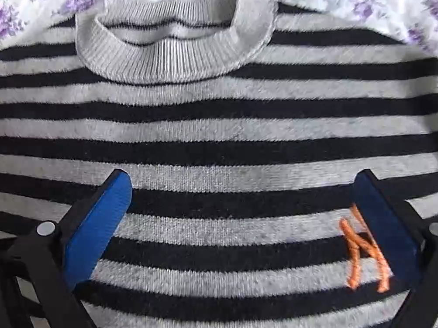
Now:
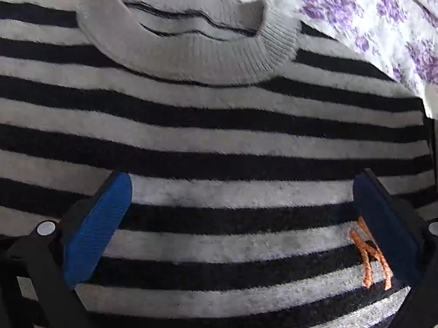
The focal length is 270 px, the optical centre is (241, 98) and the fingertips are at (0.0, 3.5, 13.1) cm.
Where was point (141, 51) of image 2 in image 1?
[122, 64]
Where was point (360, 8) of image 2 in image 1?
out of view
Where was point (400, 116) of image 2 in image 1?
[410, 84]
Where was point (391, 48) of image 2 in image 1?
[403, 7]
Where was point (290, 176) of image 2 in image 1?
[257, 161]
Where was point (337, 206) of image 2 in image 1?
[322, 190]
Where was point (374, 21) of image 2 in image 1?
out of view
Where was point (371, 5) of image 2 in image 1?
out of view
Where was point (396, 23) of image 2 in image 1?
out of view
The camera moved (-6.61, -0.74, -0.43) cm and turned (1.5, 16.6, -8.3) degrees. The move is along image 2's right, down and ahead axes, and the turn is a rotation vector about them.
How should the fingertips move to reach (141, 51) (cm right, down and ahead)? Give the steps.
Match in image 1: (122, 64)
Lens distortion: large, but it mostly cancels out here
Without the rotation = (122, 64) rotated by (-1.5, -16.6, 8.3) degrees = (20, 39)
Disparity in x = 20 - 141 = -121 px
Pixels from centre = 20 - 241 = -221 px
Depth = (focal length * move right - pixels from centre * move ahead) / disparity = (270 * (-6.61) - (-221) * (-0.43)) / (-121) = (-1784.7 - 95.03) / (-121) = -1879.73 / (-121) = 15.5 cm
Right of the camera: about -6.1 cm
Down from the camera: about -2.9 cm
From the fingertips = (right, down, depth) - fingertips = (-6.1, -2.9, 15.5) - (0.0, 3.5, 13.1) = (-6.1, -6.4, 2.4) cm
Between the fingers? no
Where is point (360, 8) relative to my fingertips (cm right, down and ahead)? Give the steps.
Match in image 1: out of view, so can't triangulate
Depth by eye: about 25.4 cm
Right of the camera: about 12.6 cm
Down from the camera: about -9.5 cm
From the fingertips = (right, down, depth) - fingertips = (12.6, -9.5, 25.4) - (0.0, 3.5, 13.1) = (12.6, -13.0, 12.3) cm
Between the fingers? no
